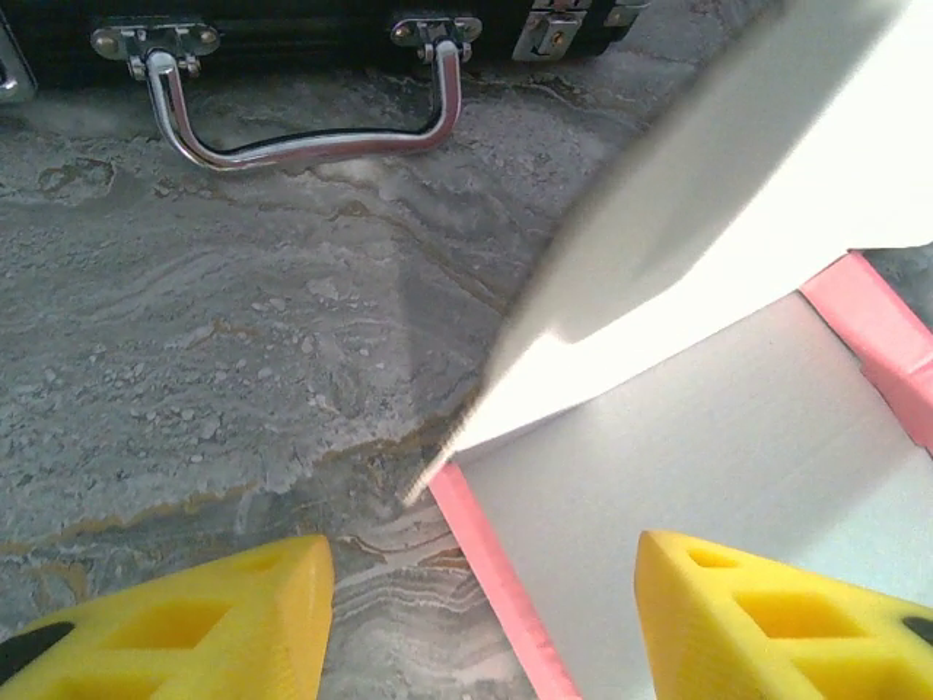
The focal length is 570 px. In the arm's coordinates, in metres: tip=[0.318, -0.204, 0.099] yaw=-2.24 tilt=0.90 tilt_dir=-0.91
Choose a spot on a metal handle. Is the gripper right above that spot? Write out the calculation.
Metal handle: pixel (336, 145)
Where the gripper would land: (400, 583)
Offset right in the image ≈ -0.032 m
Offset up in the image ≈ 0.144 m
Image right, in the arm's axes = (cos(yaw), sin(yaw)) = (cos(-2.24), sin(-2.24)) = (-0.620, -0.784)
Image up, in the arm's axes = (-sin(yaw), cos(yaw)) = (0.784, -0.620)
Move = offset right × image right + offset up × image up = -0.032 × (-0.620, -0.784) + 0.144 × (0.784, -0.620) = (0.133, -0.064) m
Target = tip + move = (0.318, -0.204) + (0.133, -0.064) = (0.451, -0.268) m
Length of the move = √(0.133² + (-0.064)²) = 0.148 m
Lined up (within 0.02 m)? 0.148 ≥ 0.02, so no
